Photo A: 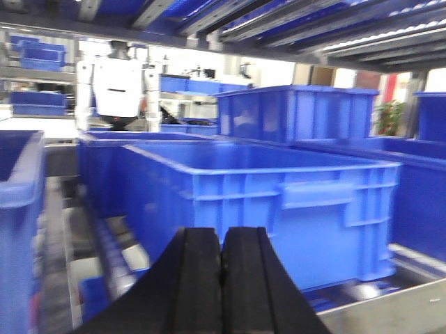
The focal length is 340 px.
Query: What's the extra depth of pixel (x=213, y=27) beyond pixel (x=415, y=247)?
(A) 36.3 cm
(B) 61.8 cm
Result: B
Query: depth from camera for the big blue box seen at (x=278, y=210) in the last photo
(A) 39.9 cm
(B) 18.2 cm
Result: A
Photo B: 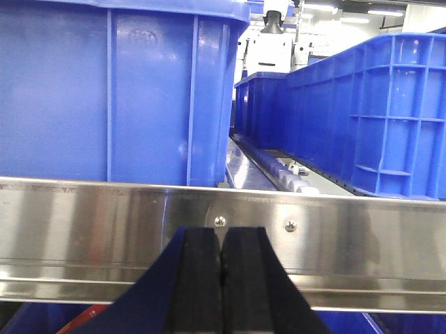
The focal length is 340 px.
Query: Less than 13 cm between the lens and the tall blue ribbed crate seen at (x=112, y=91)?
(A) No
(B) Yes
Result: A
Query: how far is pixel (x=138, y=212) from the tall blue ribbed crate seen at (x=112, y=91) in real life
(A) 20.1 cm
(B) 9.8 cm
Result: B
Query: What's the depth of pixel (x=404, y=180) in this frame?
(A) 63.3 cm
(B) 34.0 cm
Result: B
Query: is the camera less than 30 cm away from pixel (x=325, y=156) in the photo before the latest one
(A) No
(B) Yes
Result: A
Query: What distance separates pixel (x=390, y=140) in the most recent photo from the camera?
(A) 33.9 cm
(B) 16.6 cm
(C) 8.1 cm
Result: A
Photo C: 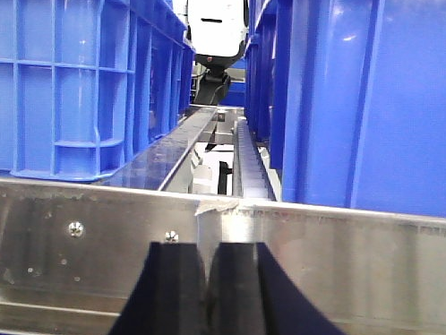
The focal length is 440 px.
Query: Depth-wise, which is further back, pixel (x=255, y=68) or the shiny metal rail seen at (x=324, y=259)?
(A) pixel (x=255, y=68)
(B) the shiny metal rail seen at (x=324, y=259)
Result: A
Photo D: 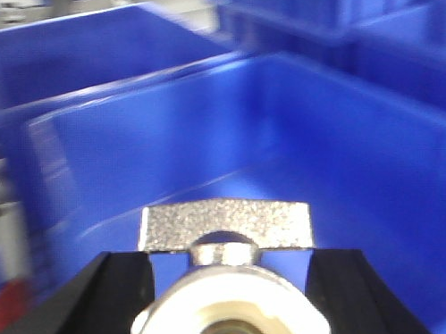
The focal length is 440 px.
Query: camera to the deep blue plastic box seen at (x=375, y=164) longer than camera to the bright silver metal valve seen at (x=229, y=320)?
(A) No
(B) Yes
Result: B
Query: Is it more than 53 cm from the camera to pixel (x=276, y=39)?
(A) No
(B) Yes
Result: B
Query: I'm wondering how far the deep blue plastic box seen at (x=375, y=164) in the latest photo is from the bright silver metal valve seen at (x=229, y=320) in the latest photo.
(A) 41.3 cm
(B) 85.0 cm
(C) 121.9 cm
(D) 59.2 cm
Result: A
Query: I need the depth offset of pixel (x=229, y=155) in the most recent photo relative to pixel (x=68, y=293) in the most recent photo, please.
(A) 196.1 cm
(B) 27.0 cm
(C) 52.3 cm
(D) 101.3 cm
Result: C
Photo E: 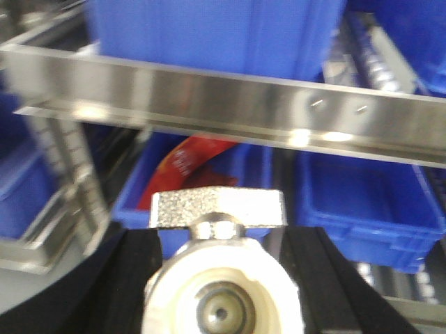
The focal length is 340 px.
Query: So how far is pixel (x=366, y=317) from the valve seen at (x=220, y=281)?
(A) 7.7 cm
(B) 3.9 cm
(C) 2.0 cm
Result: B
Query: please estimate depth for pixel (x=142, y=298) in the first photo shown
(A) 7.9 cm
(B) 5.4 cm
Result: A
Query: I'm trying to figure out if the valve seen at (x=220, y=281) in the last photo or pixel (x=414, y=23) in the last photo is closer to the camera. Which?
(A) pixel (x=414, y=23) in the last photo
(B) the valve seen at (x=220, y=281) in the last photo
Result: B
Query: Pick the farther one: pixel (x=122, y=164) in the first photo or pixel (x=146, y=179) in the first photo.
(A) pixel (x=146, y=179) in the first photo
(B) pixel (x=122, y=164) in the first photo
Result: B
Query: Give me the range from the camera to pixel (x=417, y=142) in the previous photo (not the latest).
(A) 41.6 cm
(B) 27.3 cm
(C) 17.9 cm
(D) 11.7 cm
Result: A
